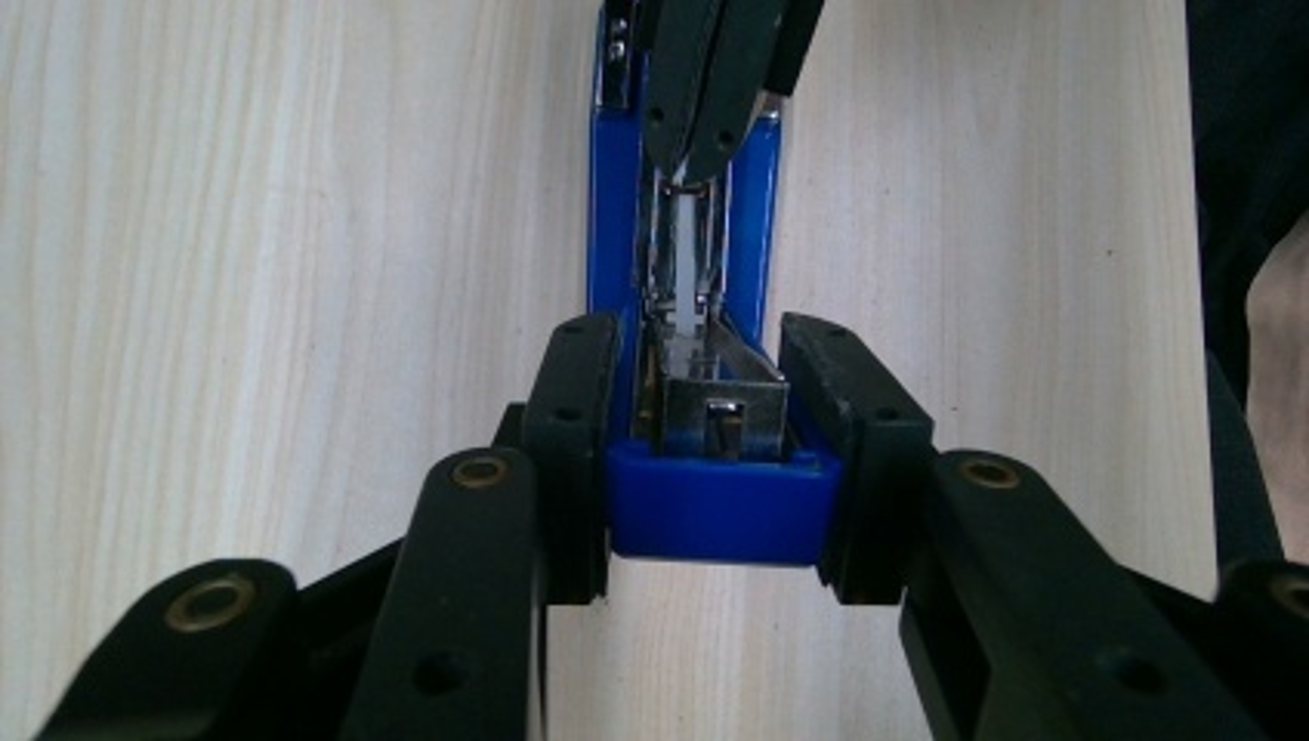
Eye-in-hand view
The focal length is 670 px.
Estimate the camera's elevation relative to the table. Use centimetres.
19.6 cm.
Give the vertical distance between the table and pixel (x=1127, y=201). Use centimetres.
0.0 cm.
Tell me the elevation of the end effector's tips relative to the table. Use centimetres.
8.5 cm.
